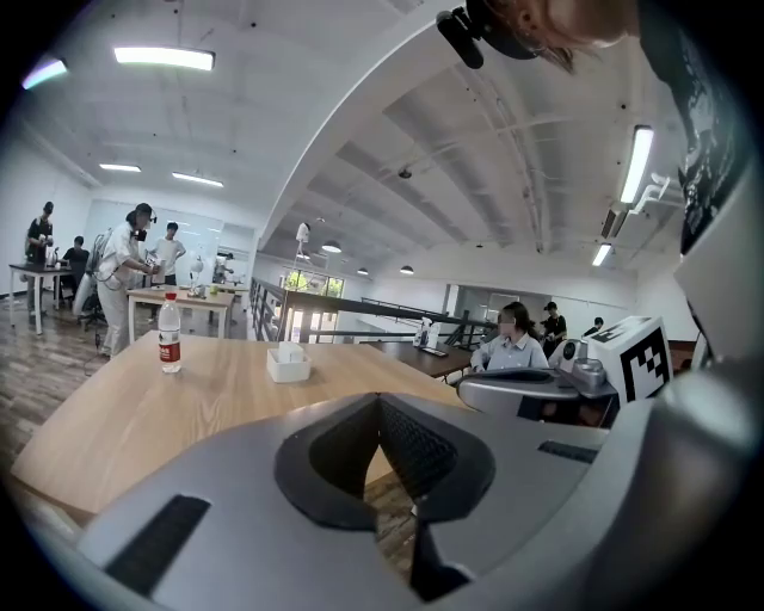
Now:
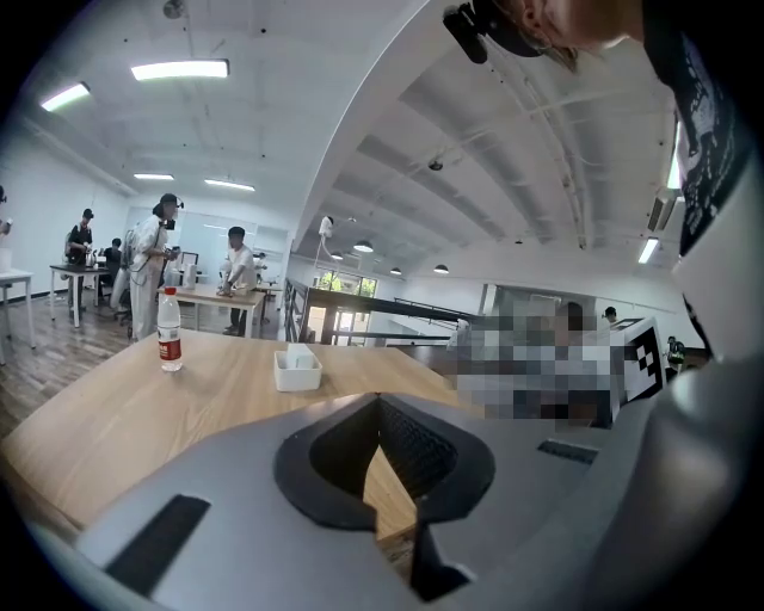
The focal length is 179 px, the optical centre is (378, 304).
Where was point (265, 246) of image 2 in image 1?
[231, 244]
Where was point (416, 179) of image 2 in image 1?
[385, 184]
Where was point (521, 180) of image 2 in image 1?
[484, 190]
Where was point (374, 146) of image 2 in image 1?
[349, 150]
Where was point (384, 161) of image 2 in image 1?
[356, 165]
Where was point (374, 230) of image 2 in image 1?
[342, 231]
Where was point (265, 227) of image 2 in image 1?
[231, 224]
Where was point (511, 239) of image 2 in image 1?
[473, 243]
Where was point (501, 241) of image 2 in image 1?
[464, 245]
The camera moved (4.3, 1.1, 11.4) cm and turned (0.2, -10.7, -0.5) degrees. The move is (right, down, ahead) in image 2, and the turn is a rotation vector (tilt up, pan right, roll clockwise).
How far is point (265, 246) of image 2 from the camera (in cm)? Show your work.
In image 1: (231, 244)
Lens distortion: too large to triangulate
Estimated depth ≈ 423.1 cm
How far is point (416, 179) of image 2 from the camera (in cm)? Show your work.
In image 1: (385, 184)
Lens distortion: too large to triangulate
Estimated depth ≈ 313.9 cm
